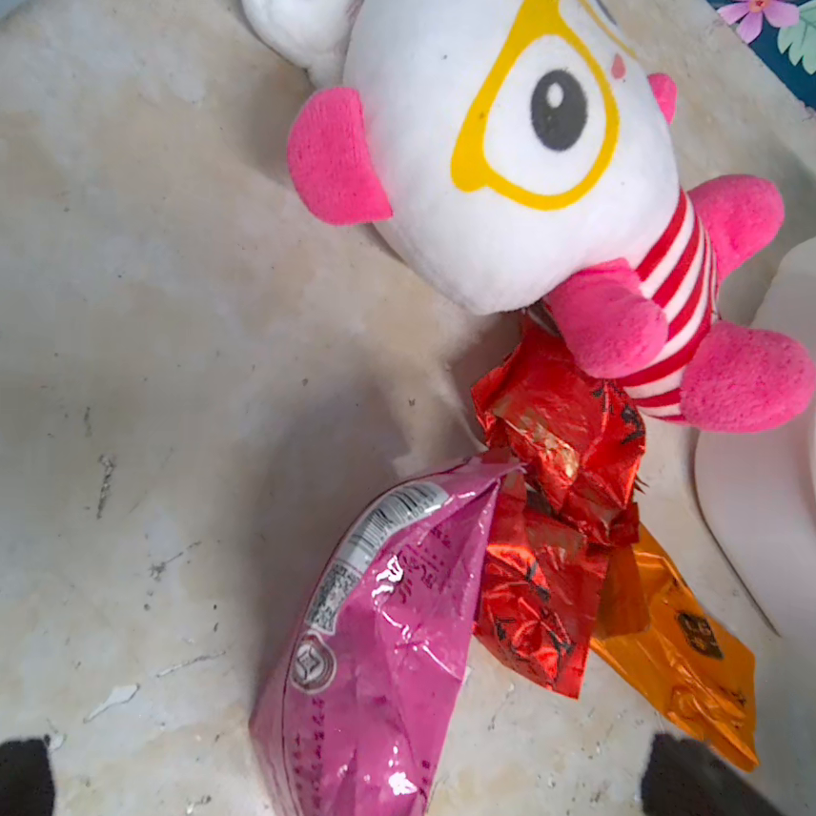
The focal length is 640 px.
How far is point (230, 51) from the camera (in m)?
0.225
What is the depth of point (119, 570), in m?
0.180
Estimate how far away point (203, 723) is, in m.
0.185
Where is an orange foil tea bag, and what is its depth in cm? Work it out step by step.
Position in the image: (680, 666)
Edge pixels: (641, 693), (721, 625)
Size in pixels = √((721 − 641)² + (693 − 625)²) = 105 px
True size ≈ 4.2 cm
Distance = focal length × true size / size in pixels = 640 × 4.2 / 105 = 25.6 cm
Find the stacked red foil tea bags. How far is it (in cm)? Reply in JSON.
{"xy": [556, 447], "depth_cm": 23.4}
